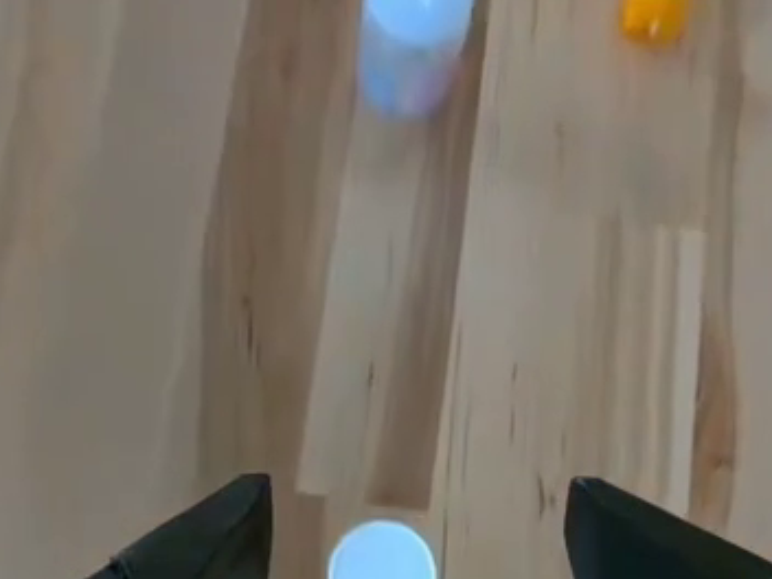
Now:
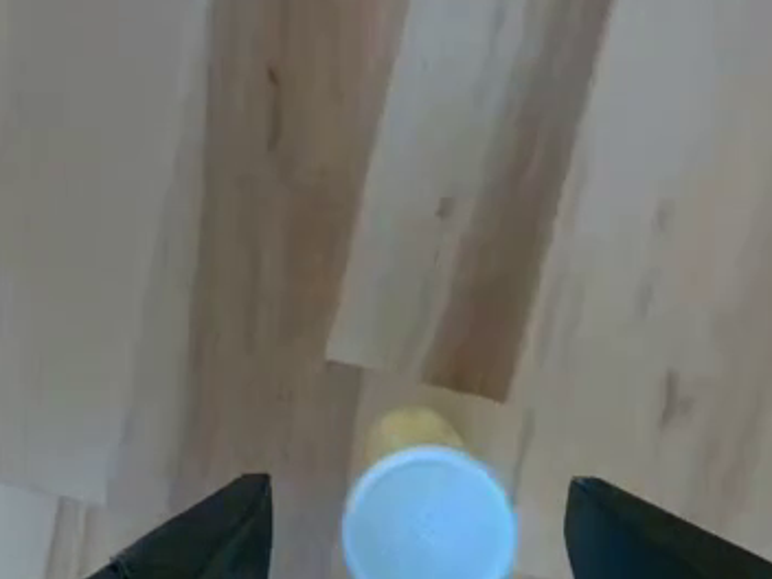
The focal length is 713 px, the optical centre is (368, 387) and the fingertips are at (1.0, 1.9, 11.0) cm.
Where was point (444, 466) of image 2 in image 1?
[393, 532]
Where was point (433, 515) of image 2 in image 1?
[388, 562]
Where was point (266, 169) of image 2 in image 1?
[244, 363]
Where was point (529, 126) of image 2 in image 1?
[420, 317]
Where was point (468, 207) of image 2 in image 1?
[386, 376]
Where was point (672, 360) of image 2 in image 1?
[537, 469]
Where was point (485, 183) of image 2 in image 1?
[396, 358]
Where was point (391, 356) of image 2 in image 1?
[343, 486]
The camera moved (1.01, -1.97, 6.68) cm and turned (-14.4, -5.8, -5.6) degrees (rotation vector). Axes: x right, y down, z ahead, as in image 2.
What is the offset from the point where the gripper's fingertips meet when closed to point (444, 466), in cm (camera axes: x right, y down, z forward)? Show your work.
Same point in image 1: (393, 532)
Lens distortion: small
Corrected for the turn = (393, 532) rotated by (14.4, 5.8, 5.6) degrees = (459, 357)
Shift in y = 357 − 466 = -109 px
Pixels from centre = 357 − 387 = -30 px
Depth = (focal length × move down − pixels from centre × move ahead) / shift = (713 × (-1.97) − (-30) × 6.68) / (-109) = (-1404.61 − (-200.4)) / (-109) = -1204.21 / (-109) = 11.0 cm
Right of the camera = (x − centre x) × depth / focal length = (444 − 368) × 11.0 / 713 = 1.2 cm
Down from the camera = (y − centre y) × depth / focal length = (466 − 387) × 11.0 / 713 = 1.2 cm
Offset = (right, down, depth) − fingertips = (1.2, 1.2, 11.0) − (1.0, 1.9, 11.0) = (0.2, -0.7, 0.0) cm
Between the fingers? yes
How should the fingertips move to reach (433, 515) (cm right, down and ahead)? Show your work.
Same point in image 1: (388, 562)
Lens distortion: small
Corrected for the turn = (388, 562) rotated by (14.4, 5.8, 5.6) degrees = (451, 385)
Shift in y = 385 − 515 = -130 px
Pixels from centre = 385 − 387 = -2 px
Depth = (focal length × move down − pixels from centre × move ahead) / shift = (713 × (-1.97) − (-2) × 6.68) / (-130) = (-1404.61 − (-13.36)) / (-130) = -1391.25 / (-130) = 10.7 cm
Right of the camera = (x − centre x) × depth / focal length = (433 − 368) × 10.7 / 713 = 1.0 cm
Down from the camera = (y − centre y) × depth / focal length = (515 − 387) × 10.7 / 713 = 1.9 cm
Offset = (right, down, depth) − fingertips = (1.0, 1.9, 10.7) − (1.0, 1.9, 11.0) = (0.0, 0.0, -0.3) cm
Between the fingers? yes
